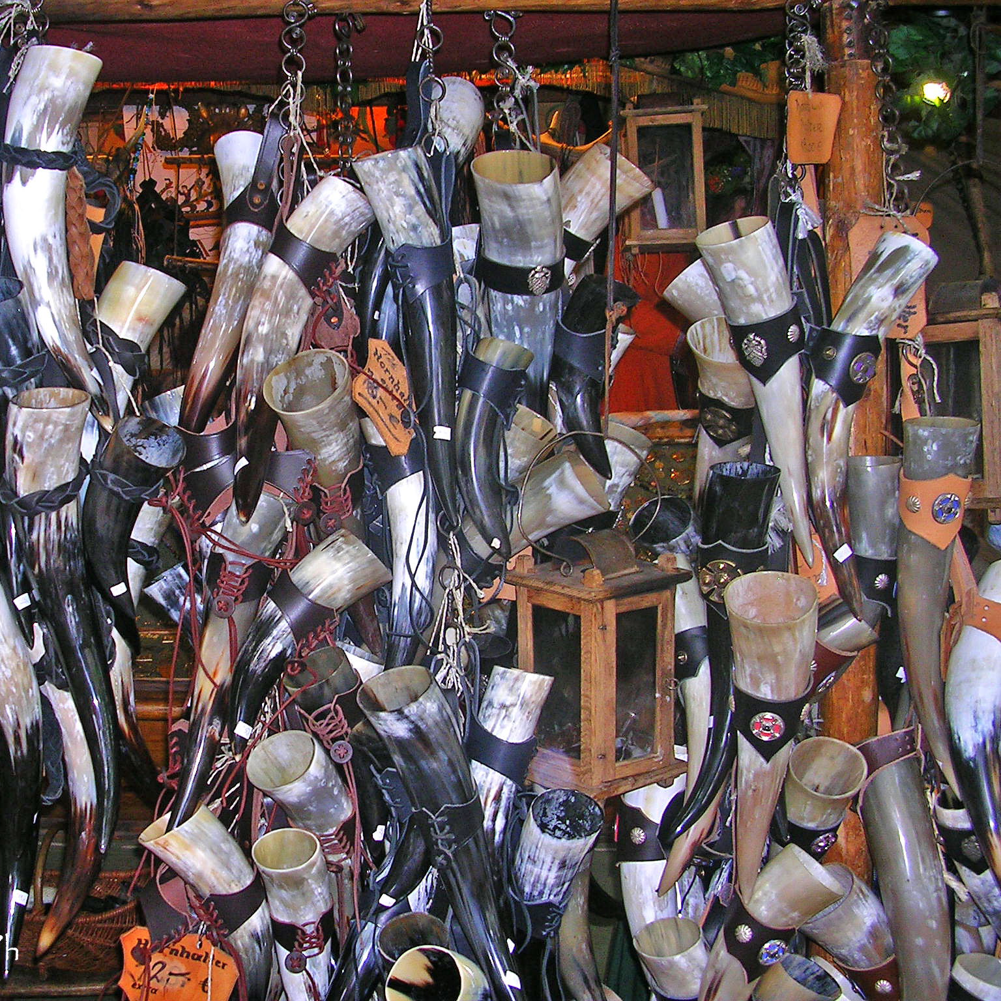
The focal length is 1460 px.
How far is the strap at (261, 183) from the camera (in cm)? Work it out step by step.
Edges: (273, 111), (259, 226)
Physical size ≈ 14.0 cm
Apparent size = sqrt((273 - 259)^2 + (226 - 111)^2) = 116 px
Depth = focal length * physical size / apparent size = 1460 * 14.0 / 116 = 176.2 cm
